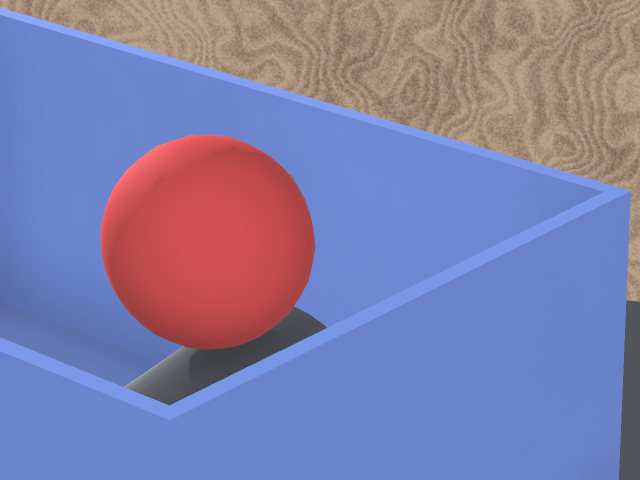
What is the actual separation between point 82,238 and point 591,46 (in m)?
0.406

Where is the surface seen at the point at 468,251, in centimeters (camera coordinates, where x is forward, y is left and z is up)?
(83.6, -4.7, -0.4)

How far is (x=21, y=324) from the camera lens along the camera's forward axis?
0.986 meters

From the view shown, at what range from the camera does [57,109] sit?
0.950m

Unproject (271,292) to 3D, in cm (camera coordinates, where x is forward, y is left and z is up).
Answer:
(77.3, 1.4, -1.5)

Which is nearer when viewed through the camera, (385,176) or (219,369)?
(219,369)

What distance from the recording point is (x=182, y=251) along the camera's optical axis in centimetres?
76.3

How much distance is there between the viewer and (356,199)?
86.3cm

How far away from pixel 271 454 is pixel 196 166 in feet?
0.376

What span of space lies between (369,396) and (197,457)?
2.69 inches

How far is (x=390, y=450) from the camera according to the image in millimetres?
731

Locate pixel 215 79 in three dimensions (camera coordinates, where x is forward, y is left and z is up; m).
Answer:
(0.890, 0.035, 0.054)

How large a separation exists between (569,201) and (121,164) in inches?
7.83

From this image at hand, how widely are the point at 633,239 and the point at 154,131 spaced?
0.461 metres

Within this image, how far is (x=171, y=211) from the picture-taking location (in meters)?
0.764

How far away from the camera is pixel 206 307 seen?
76.9cm

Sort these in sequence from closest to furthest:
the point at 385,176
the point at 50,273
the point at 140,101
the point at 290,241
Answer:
the point at 290,241
the point at 385,176
the point at 140,101
the point at 50,273

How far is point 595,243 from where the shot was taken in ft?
2.575

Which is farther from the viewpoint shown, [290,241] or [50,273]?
[50,273]

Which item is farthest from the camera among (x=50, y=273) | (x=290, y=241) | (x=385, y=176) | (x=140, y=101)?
(x=50, y=273)

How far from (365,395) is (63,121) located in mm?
271

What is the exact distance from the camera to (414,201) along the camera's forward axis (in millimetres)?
846
